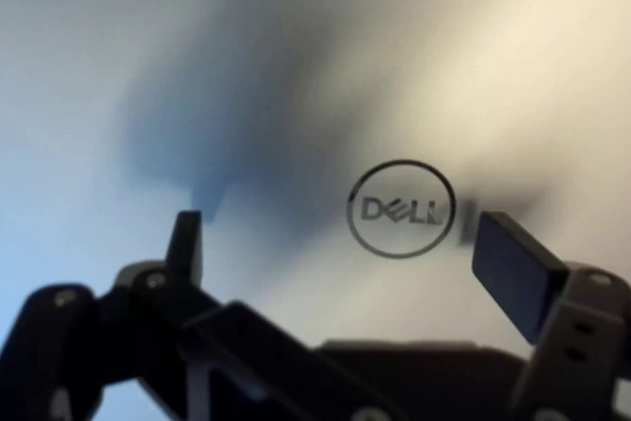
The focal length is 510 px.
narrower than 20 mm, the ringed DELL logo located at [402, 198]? no
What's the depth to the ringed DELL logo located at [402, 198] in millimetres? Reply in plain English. Close to 170 mm.
